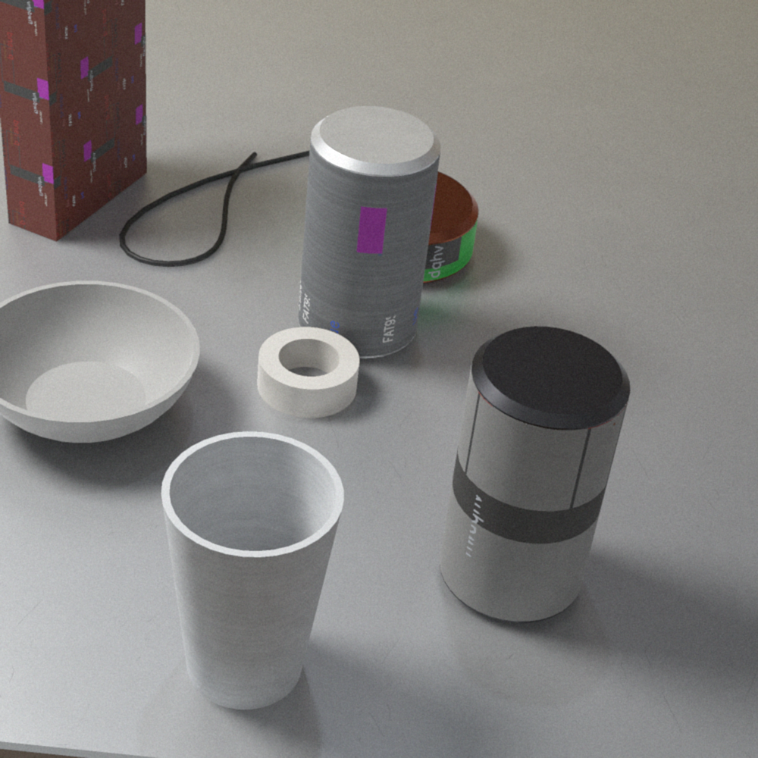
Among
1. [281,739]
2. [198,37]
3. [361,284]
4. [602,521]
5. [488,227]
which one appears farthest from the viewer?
[198,37]

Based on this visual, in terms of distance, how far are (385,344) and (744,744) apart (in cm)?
28.6

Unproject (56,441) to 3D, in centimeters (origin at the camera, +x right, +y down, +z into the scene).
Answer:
(-15.9, 3.1, 72.4)

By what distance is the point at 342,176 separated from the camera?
2.380 feet

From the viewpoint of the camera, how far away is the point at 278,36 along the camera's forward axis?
1.091 metres

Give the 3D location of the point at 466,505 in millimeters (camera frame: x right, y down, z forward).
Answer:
(37, 54, 629)

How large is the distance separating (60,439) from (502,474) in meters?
0.224

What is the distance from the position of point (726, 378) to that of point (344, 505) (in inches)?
9.52

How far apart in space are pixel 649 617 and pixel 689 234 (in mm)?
334

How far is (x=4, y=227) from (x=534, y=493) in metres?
0.408

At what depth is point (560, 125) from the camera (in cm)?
102.3

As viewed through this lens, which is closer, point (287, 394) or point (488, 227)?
point (287, 394)

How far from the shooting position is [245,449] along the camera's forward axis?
59.1 cm

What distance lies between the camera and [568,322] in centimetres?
84.1

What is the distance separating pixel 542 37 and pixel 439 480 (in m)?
0.519

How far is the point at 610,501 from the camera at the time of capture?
0.726 metres

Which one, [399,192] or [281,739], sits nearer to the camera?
[281,739]

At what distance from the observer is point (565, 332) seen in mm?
625

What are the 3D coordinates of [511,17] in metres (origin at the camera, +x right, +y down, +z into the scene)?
(0.104, -0.284, 1.153)

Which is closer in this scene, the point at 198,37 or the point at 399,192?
the point at 399,192

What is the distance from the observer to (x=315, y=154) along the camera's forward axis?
2.410 ft

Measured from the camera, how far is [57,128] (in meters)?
0.815

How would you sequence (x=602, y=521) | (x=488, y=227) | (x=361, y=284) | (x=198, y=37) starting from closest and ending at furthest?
(x=602, y=521) → (x=361, y=284) → (x=488, y=227) → (x=198, y=37)
